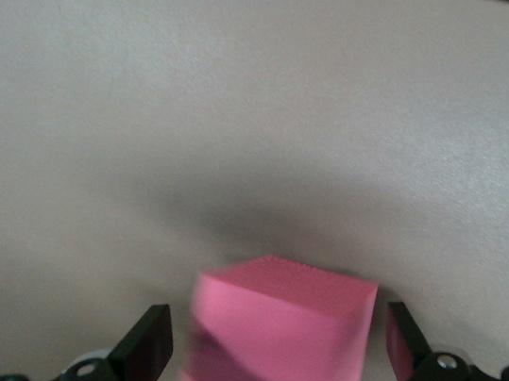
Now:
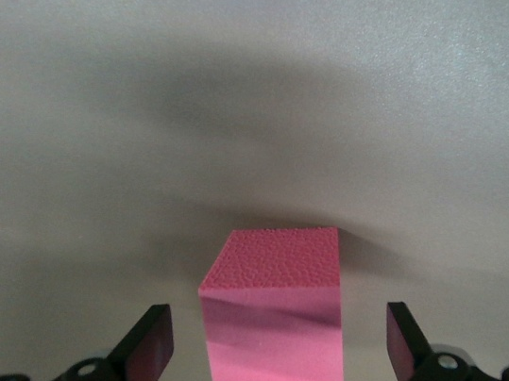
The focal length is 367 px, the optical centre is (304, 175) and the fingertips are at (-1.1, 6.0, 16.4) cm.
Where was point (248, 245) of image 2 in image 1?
[276, 267]
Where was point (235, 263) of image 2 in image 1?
[253, 273]
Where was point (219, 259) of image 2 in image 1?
[241, 266]
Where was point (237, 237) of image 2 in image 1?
[270, 259]
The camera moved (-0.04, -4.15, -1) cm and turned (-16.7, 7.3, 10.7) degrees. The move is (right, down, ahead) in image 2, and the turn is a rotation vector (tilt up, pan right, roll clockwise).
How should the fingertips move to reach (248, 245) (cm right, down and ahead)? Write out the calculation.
Same point in image 1: (276, 267)
Lens distortion: small
With the camera's turn undone = (276, 267) rotated by (16.7, -7.3, -10.7) degrees = (237, 167)
Parallax in y = 167 - 245 = -78 px
Pixels from centre = 167 - 175 = -8 px
Depth = (focal length * move down - pixels from centre * move ahead) / parallax = (367 * (-4.15) - (-8) * (-1)) / (-78) = (-1523.05 - 8) / (-78) = -1531.05 / (-78) = 19.6 cm
Right of the camera = (x - centre x) * depth / focal length = (248 - 304) * 19.6 / 367 = -3.0 cm
Down from the camera = (y - centre y) * depth / focal length = (245 - 175) * 19.6 / 367 = 3.7 cm
Offset = (right, down, depth) - fingertips = (-3.0, 3.7, 19.6) - (-1.1, 6.0, 16.4) = (-1.9, -2.3, 3.2) cm
Is that point where the fingertips would close? no
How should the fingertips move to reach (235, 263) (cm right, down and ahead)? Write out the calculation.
Same point in image 1: (253, 273)
Lens distortion: small
With the camera's turn undone = (253, 273) rotated by (16.7, -7.3, -10.7) degrees = (216, 177)
Parallax in y = 177 - 263 = -86 px
Pixels from centre = 177 - 175 = 2 px
Depth = (focal length * move down - pixels from centre * move ahead) / parallax = (367 * (-4.15) - 2 * (-1)) / (-86) = (-1523.05 - (-2)) / (-86) = -1521.05 / (-86) = 17.7 cm
Right of the camera = (x - centre x) * depth / focal length = (235 - 304) * 17.7 / 367 = -3.3 cm
Down from the camera = (y - centre y) * depth / focal length = (263 - 175) * 17.7 / 367 = 4.2 cm
Offset = (right, down, depth) - fingertips = (-3.3, 4.2, 17.7) - (-1.1, 6.0, 16.4) = (-2.2, -1.8, 1.3) cm
Is that point where the fingertips would close? no
